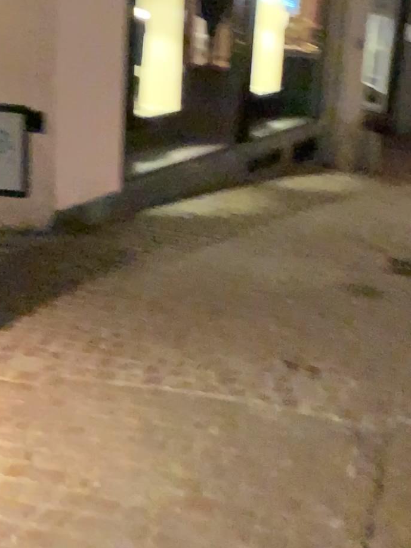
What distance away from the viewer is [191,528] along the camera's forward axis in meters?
2.58

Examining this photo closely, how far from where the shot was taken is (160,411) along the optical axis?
3384 millimetres

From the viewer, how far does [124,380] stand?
3661 millimetres

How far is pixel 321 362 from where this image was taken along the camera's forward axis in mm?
4047

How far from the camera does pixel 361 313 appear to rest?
4815 millimetres

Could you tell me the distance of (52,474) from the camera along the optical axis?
2837mm

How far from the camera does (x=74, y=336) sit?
13.5ft
